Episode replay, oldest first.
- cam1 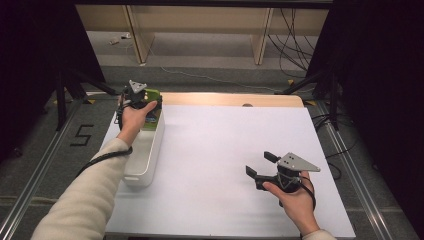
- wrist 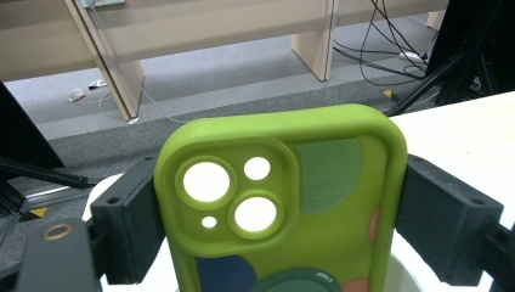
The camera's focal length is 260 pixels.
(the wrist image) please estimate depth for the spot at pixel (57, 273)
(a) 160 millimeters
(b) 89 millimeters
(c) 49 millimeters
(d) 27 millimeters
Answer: c
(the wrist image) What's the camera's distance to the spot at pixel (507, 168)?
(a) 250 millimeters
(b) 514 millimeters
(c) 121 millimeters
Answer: a
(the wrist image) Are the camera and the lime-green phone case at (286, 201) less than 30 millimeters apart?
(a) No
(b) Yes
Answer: a
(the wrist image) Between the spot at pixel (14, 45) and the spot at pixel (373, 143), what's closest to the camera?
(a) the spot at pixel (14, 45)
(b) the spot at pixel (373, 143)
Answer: b
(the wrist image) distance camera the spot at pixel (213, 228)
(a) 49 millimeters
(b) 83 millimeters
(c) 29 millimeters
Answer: b
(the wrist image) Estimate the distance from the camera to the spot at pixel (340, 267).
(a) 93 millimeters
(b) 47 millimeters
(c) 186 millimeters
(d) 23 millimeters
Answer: a
